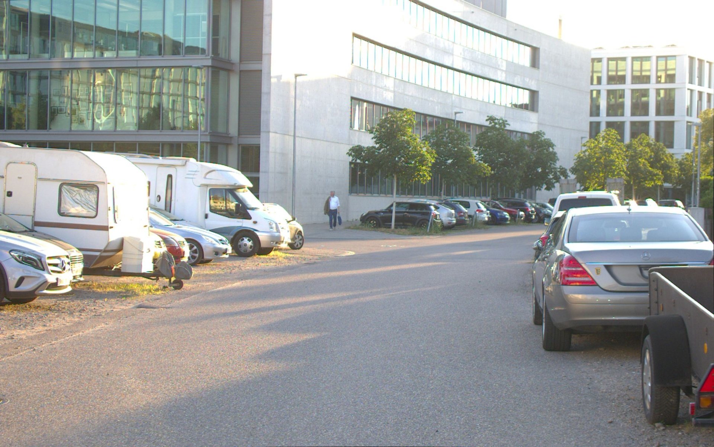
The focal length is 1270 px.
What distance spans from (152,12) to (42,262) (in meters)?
43.9

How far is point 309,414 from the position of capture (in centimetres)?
936

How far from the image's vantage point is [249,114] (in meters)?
60.5

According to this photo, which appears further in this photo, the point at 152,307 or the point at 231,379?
the point at 152,307

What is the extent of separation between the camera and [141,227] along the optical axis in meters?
23.0

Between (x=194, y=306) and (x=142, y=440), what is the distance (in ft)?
35.4

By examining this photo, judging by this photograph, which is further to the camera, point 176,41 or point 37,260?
point 176,41

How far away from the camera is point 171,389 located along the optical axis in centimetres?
1060

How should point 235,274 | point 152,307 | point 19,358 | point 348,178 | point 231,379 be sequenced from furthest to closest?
point 348,178, point 235,274, point 152,307, point 19,358, point 231,379

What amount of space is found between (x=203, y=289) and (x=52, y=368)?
35.1 ft

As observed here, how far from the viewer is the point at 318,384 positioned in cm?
1089

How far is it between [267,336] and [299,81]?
45.4 meters

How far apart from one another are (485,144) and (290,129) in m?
21.7

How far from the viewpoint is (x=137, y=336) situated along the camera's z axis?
14919 millimetres

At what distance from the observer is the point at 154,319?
56.2ft

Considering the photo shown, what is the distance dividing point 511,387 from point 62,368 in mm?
4190

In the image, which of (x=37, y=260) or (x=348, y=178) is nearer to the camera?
(x=37, y=260)

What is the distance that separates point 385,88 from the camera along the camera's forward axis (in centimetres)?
7242

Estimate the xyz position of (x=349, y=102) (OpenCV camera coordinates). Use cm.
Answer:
(-28, -602, 6664)

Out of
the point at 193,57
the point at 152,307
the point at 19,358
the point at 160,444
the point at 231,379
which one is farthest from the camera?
the point at 193,57

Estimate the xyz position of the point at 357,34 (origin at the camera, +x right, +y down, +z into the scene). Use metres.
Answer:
(0.14, -9.70, 67.74)

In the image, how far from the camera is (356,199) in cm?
6828

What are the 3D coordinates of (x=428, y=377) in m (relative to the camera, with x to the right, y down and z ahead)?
(0.66, 1.40, 11.31)
